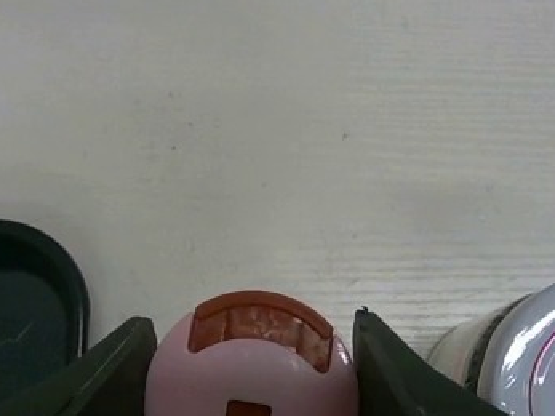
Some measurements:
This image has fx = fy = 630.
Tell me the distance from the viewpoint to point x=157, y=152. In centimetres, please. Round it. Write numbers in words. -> twenty-six centimetres
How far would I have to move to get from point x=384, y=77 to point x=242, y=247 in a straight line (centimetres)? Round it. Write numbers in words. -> nine centimetres
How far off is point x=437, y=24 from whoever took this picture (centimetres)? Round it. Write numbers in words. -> twenty-eight centimetres
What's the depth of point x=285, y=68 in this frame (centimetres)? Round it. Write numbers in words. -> twenty-seven centimetres
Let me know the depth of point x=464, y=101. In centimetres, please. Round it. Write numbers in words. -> twenty-six centimetres
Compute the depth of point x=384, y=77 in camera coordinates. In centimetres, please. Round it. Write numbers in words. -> twenty-seven centimetres
